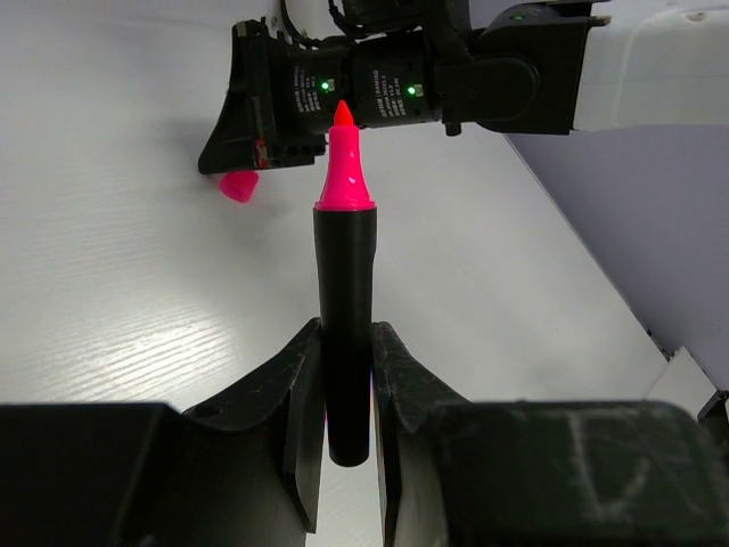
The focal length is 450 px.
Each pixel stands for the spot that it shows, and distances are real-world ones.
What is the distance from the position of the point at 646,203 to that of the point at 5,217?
75.1cm

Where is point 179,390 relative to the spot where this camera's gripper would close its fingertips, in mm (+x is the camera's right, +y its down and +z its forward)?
(-115, 54, 134)

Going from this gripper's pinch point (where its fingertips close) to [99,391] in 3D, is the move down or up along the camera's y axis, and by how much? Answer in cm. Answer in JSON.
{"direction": "down", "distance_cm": 4.9}

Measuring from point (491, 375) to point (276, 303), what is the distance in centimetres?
22.4

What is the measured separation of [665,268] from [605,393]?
0.873ft

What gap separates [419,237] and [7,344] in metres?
0.361

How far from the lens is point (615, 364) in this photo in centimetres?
56.2

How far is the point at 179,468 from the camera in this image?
0.033 m

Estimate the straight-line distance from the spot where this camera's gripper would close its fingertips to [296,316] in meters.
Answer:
0.213

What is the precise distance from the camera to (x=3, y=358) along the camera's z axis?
0.245 m

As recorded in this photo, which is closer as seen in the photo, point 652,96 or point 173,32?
point 652,96

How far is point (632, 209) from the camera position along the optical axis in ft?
2.207

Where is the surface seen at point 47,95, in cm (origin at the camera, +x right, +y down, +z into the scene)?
(-24.6, -14.2, 33.8)

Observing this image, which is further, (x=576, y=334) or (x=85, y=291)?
(x=576, y=334)

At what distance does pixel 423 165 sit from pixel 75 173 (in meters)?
0.376

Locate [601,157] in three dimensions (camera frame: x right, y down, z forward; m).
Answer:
(0.363, -0.189, 0.684)

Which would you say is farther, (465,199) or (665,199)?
(665,199)

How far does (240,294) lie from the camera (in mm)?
340

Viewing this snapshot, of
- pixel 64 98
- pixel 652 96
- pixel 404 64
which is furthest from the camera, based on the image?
pixel 64 98

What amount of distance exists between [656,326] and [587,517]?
79.2 centimetres

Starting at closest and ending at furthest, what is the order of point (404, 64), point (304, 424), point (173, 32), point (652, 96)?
point (304, 424), point (652, 96), point (404, 64), point (173, 32)

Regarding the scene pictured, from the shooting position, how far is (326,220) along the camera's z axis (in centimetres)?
11.5

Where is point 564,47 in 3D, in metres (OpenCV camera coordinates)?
(0.101, -0.119, 0.226)

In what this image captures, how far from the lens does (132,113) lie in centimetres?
37.1

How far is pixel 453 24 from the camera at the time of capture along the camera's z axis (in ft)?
0.791

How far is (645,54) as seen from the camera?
21.8cm

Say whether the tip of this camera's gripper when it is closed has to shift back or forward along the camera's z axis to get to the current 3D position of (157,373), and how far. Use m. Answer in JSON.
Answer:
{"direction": "forward", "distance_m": 0.132}
